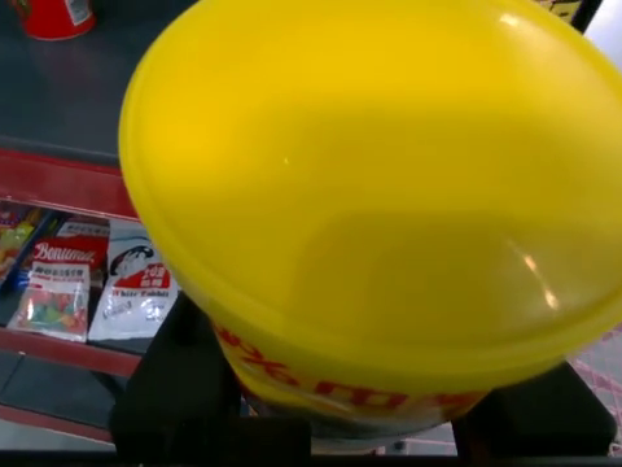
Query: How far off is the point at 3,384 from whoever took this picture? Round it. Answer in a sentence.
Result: From where the picture was taken, the point at 3,384 is about 96 cm away.
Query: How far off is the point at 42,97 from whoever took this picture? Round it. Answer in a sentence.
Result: From where the picture was taken, the point at 42,97 is about 34 cm away.
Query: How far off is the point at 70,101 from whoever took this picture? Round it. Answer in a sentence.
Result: From where the picture was taken, the point at 70,101 is about 34 cm away.
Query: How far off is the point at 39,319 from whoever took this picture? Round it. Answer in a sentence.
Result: From where the picture was taken, the point at 39,319 is about 64 cm away.
